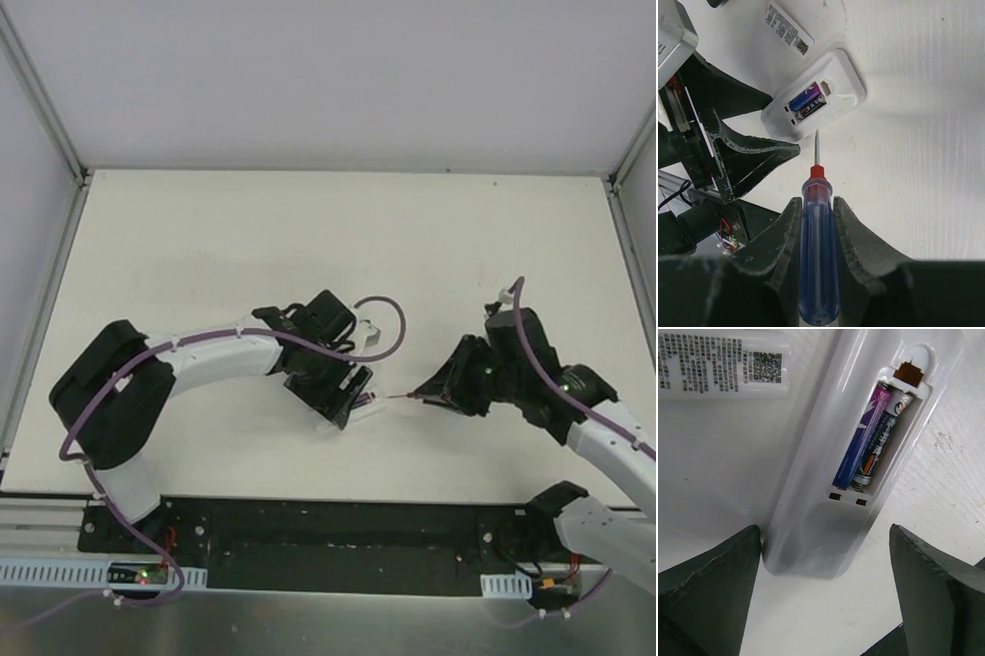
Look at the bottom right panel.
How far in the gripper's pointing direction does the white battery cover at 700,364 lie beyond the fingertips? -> 22mm
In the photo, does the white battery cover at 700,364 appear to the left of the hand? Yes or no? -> Yes
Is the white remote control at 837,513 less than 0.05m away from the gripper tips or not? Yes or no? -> Yes
